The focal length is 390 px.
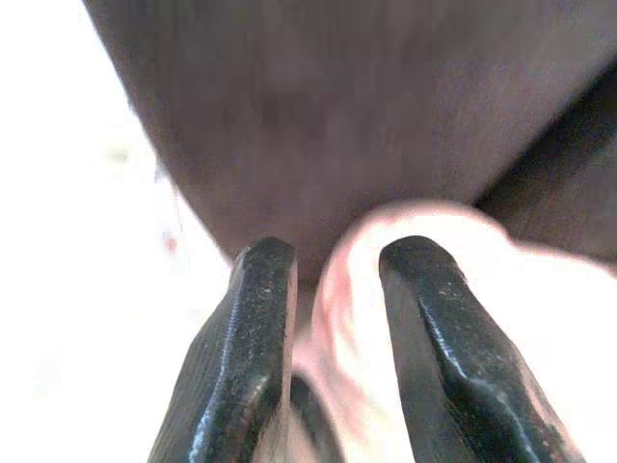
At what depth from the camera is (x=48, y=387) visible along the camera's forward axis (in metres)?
0.42

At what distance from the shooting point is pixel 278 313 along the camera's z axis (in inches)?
2.55

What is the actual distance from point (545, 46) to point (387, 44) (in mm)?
62

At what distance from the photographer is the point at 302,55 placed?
0.15 m

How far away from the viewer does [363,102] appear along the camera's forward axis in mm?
171

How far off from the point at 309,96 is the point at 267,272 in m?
0.11

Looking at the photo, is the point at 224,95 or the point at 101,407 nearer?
the point at 224,95

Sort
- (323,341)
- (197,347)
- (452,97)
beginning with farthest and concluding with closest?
(323,341) > (452,97) > (197,347)

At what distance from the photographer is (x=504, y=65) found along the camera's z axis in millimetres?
155

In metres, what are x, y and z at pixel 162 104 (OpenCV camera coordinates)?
(-0.064, -0.054, 0.168)

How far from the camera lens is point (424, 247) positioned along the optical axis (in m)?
0.09

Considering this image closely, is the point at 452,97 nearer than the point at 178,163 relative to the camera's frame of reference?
Yes

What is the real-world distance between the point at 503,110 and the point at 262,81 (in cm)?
11.1

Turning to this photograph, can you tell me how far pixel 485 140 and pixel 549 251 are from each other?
0.306 feet

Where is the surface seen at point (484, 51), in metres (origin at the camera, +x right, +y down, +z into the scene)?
(0.067, -0.069, 0.150)

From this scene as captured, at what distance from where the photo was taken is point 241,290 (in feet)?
0.23

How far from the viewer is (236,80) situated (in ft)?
0.52

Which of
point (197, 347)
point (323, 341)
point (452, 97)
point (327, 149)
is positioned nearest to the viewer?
point (197, 347)

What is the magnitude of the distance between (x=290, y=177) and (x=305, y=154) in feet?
0.07

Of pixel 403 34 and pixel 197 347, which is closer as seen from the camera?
pixel 197 347

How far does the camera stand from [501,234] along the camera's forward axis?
0.695ft

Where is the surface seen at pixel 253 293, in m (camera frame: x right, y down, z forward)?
(-0.010, 0.011, 0.069)

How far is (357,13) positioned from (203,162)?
0.353ft
